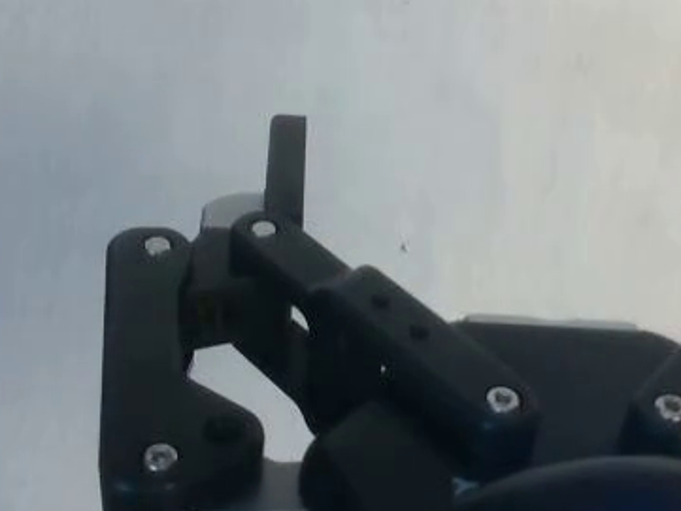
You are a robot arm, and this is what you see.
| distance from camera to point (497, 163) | 41.7 centimeters |
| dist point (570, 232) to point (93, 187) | 18.0 centimeters |
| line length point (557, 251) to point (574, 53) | 8.3 centimeters |
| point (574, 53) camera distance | 39.0 centimeters |
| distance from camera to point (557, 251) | 43.9 centimeters |
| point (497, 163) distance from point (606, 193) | 4.3 centimeters |
